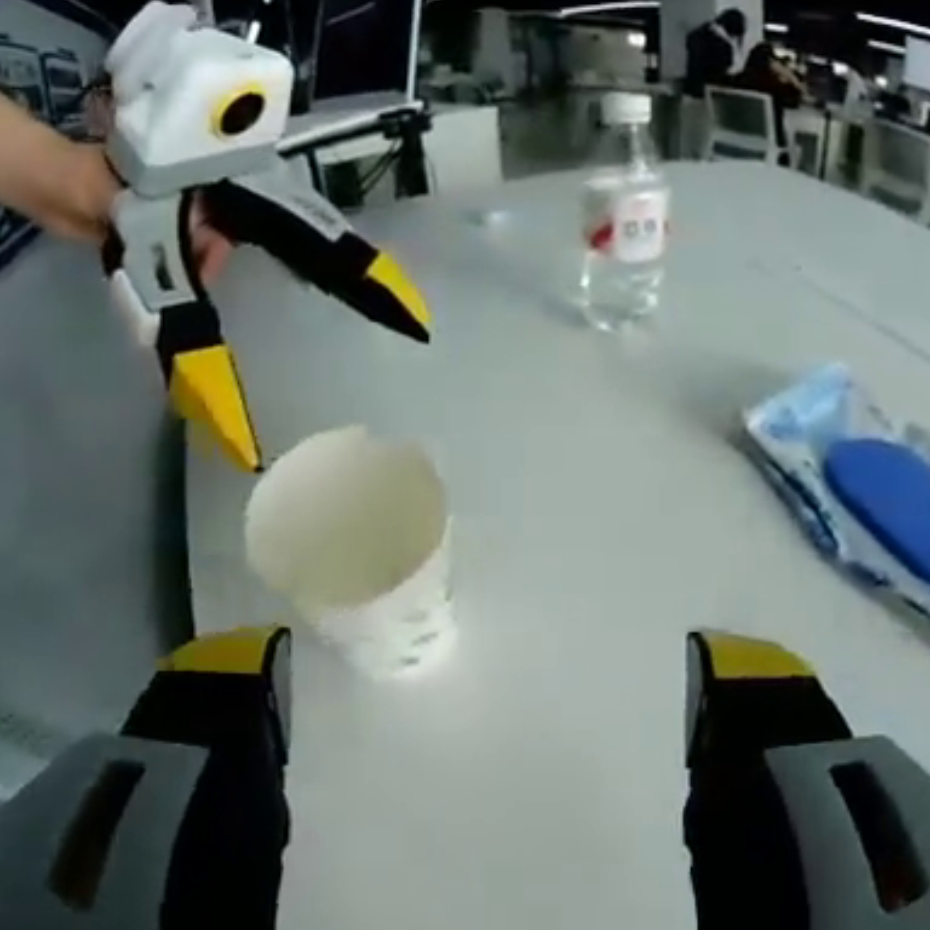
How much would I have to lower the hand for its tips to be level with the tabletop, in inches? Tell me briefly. The tool tip's height over the tabletop is 2.9 in.
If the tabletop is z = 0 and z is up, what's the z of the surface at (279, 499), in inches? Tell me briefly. Relative to the tabletop, the height of the surface at (279, 499) is 3.1 in.
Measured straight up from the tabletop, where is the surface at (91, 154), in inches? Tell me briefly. Measured up from the tabletop, the surface at (91, 154) is at 7.9 in.
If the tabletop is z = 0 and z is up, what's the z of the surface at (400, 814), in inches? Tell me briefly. Measured up from the tabletop, the surface at (400, 814) is at 0.0 in.
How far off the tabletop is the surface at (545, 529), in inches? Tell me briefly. Measured up from the tabletop, the surface at (545, 529) is at 0.0 in.
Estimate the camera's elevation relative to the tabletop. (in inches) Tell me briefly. The camera is 7.7 in above the tabletop.
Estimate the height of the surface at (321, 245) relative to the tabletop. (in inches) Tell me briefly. The surface at (321, 245) is 4.8 in above the tabletop.
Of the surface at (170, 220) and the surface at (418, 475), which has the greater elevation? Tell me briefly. Of the surface at (170, 220) and the surface at (418, 475), the surface at (170, 220) is higher.
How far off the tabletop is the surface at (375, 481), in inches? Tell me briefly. Relative to the tabletop, the height of the surface at (375, 481) is 3.0 in.
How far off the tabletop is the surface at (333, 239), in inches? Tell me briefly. Relative to the tabletop, the height of the surface at (333, 239) is 4.8 in.
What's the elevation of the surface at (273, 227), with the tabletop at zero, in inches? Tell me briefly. Measured up from the tabletop, the surface at (273, 227) is at 5.3 in.
